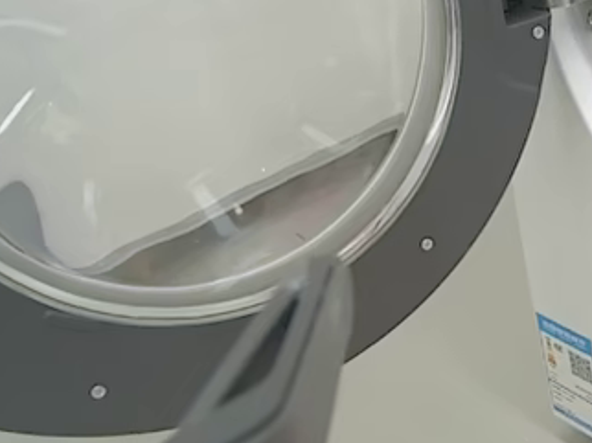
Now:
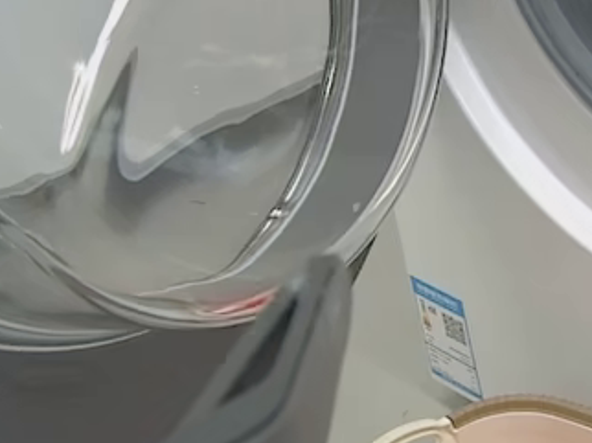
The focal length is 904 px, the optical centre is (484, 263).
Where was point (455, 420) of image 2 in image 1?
out of view
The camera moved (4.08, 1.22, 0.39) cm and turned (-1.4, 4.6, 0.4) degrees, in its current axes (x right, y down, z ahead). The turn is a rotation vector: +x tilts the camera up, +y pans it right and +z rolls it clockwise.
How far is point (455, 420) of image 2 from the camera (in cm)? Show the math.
Same point in image 1: out of view, so can't triangulate
Estimated depth ~ 57.3 cm
